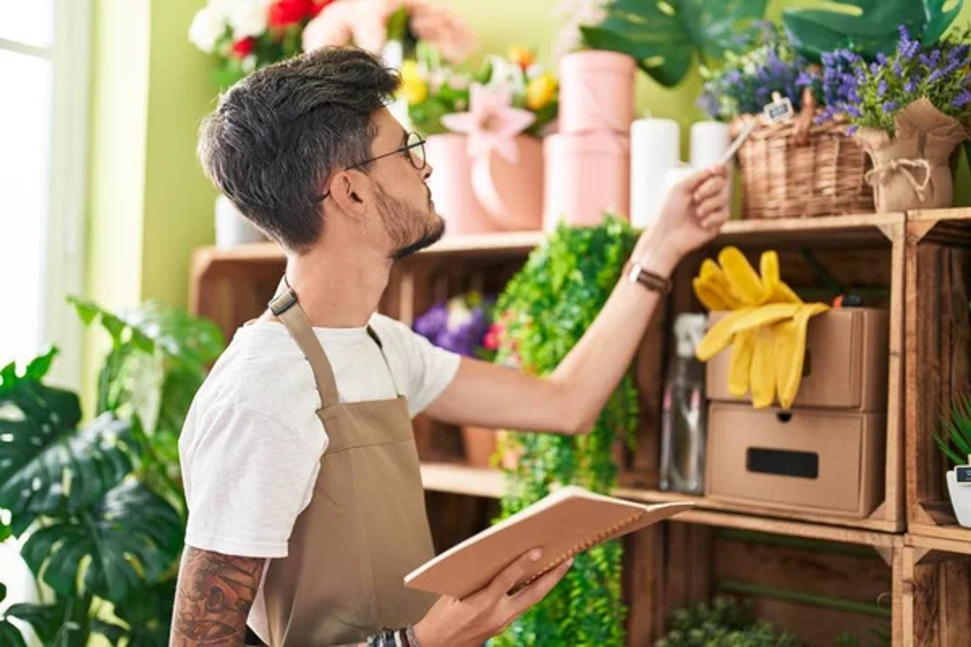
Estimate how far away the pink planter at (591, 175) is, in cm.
210.9
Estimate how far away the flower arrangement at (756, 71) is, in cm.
190.2
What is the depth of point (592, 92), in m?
2.119
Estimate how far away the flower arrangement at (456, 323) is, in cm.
234.0
